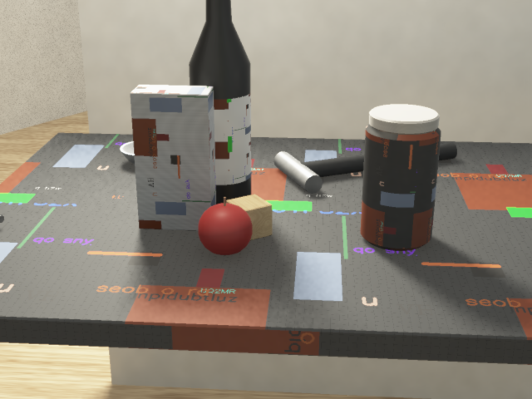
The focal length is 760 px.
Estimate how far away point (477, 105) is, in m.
1.445
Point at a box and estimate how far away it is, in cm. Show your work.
Position in the image: (173, 155)
Opposite edges: (171, 86), (175, 229)
Size in the image = √((175 − 171)² + (229 − 86)²) = 143 px
Physical size ≈ 17.3 cm
Distance = focal length × physical size ÷ size in the image = 760 × 17.3 ÷ 143 = 91.9 cm
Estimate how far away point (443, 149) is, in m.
1.154
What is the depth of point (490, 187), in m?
1.062
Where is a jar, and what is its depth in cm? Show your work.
Position in the image: (400, 176)
Opposite edges: (392, 250), (405, 104)
Size in the image = √((405 − 392)² + (250 − 104)²) = 147 px
Physical size ≈ 16.6 cm
Distance = focal length × physical size ÷ size in the image = 760 × 16.6 ÷ 147 = 85.8 cm
